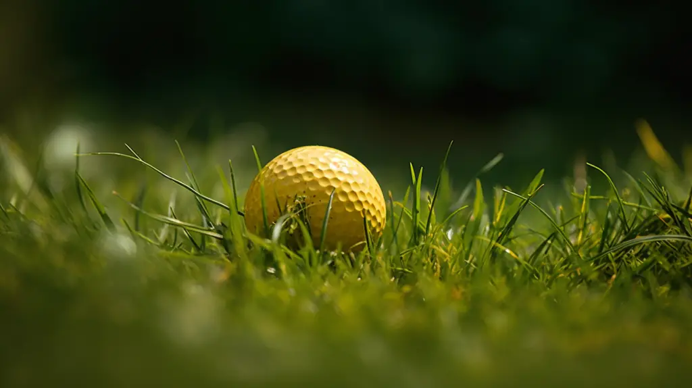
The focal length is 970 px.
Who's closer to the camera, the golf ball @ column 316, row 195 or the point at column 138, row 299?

The point at column 138, row 299.

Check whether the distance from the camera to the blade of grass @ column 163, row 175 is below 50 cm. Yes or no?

Yes.

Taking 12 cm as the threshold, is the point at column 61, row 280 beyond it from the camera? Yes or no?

Yes.

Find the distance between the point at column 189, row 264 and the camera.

28.6 cm.

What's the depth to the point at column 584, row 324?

25.2 cm.

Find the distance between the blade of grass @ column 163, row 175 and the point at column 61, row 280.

5.2 cm.

